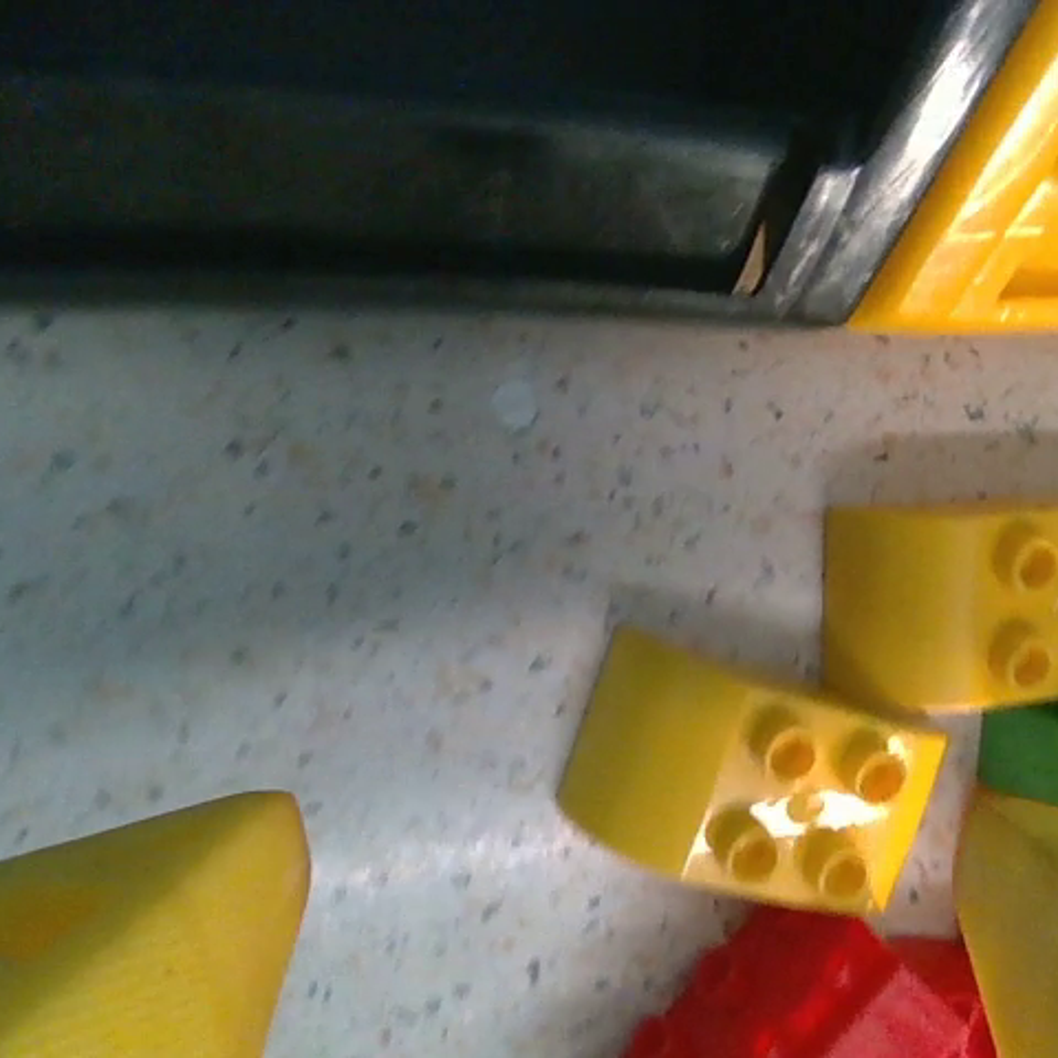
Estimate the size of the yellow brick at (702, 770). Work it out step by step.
Physical size ≈ 5.8 cm
Edges: (579, 729), (914, 841)
Size in pixels = √((914 − 579)² + (841 − 729)²) = 353 px
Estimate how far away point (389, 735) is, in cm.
13.2
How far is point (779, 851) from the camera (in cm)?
12.6
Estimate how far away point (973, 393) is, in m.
0.151
